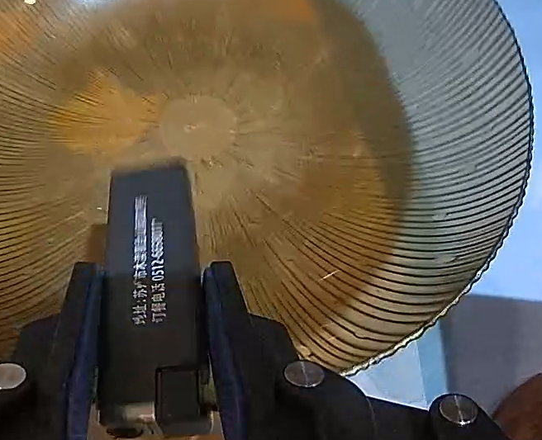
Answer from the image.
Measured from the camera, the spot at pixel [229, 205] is 22 centimeters away.
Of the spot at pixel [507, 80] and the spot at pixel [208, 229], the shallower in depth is the spot at pixel [507, 80].
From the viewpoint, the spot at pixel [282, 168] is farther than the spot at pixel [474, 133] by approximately 4 centimeters.
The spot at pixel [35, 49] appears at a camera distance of 23 centimeters.
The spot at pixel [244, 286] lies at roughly 20 centimeters from the camera.
